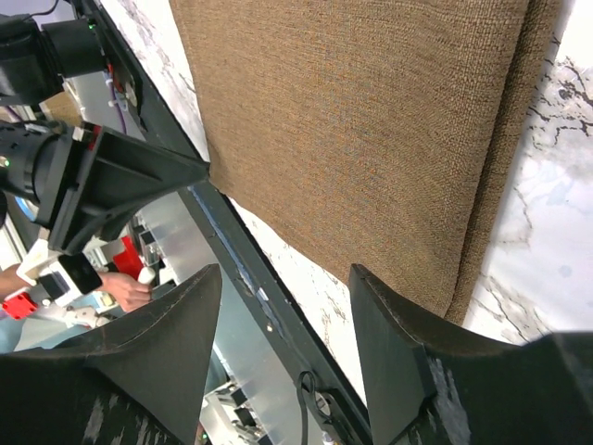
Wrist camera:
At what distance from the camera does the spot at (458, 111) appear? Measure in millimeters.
roughly 122 millimeters

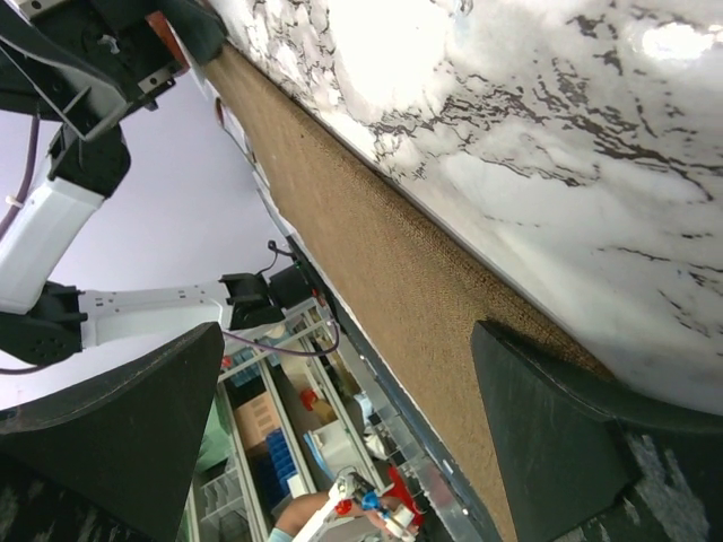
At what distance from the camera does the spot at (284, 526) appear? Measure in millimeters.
roughly 1070 millimeters

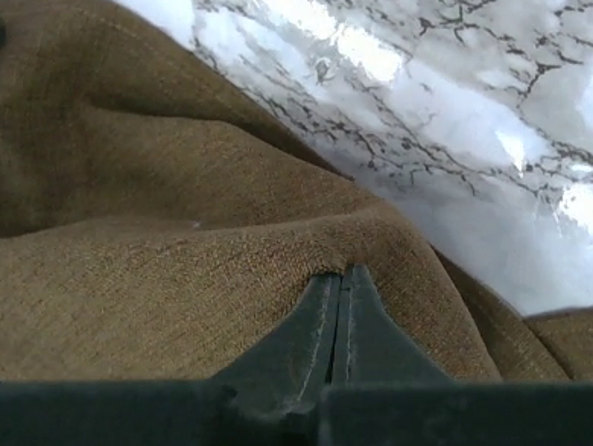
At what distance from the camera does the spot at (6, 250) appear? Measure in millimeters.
roughly 227 millimeters

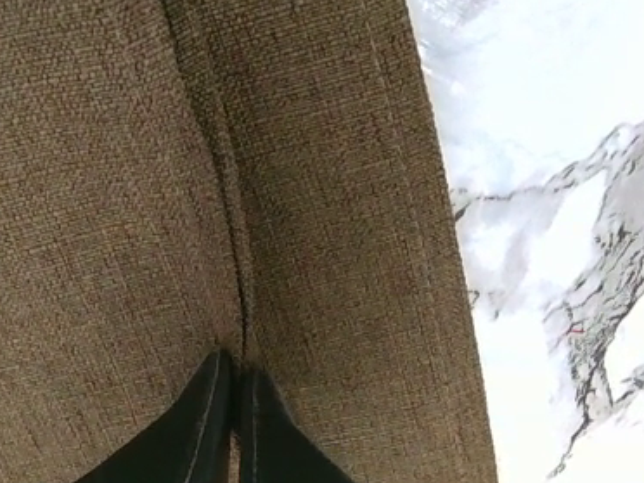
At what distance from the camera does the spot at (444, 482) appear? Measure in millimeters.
roughly 163 millimeters

